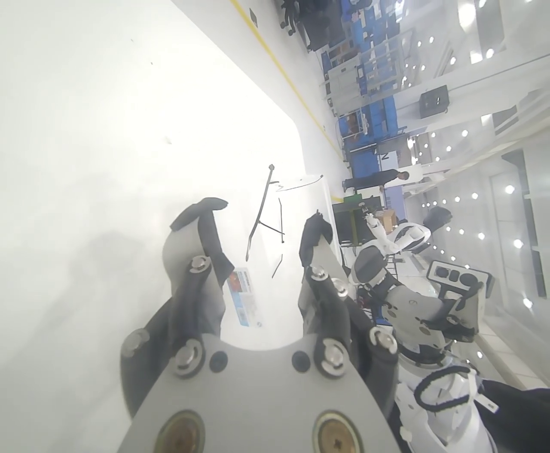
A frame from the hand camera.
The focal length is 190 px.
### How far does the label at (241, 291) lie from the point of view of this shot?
18.0 cm from the camera.

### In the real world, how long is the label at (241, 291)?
Looks like 5.8 cm.

